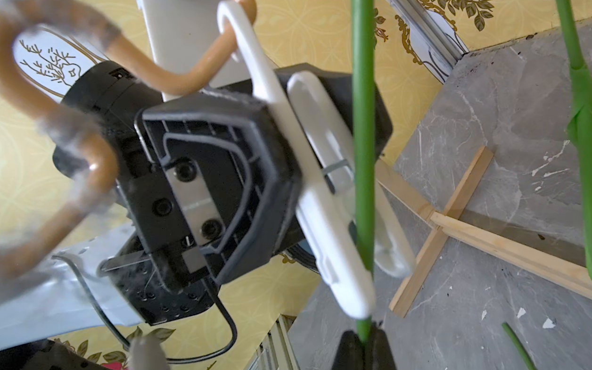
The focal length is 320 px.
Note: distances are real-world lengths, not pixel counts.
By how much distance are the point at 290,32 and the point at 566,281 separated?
24.14 inches

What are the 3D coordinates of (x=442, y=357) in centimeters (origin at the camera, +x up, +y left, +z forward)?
(-18.7, -17.2, 35.6)

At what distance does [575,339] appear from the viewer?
25.1 cm

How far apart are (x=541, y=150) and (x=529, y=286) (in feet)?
0.597

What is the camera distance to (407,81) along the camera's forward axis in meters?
0.729

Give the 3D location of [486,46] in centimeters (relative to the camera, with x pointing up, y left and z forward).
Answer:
(29.8, -44.0, 65.2)

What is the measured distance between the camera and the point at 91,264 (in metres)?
0.286

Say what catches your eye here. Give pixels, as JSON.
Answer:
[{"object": "pin", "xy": [324, 194]}, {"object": "thin green stem", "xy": [362, 77]}]

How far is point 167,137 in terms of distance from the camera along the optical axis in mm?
113

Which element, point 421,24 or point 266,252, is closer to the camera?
point 266,252

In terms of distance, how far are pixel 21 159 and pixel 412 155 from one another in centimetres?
68.8

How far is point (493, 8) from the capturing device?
554mm

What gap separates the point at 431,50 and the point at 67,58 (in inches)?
28.63

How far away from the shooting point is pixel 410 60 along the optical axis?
28.45 inches

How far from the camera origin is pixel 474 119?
527 millimetres

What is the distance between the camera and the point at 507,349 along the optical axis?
0.298 meters

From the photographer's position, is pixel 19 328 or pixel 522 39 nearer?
pixel 19 328

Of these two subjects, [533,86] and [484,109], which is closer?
[533,86]
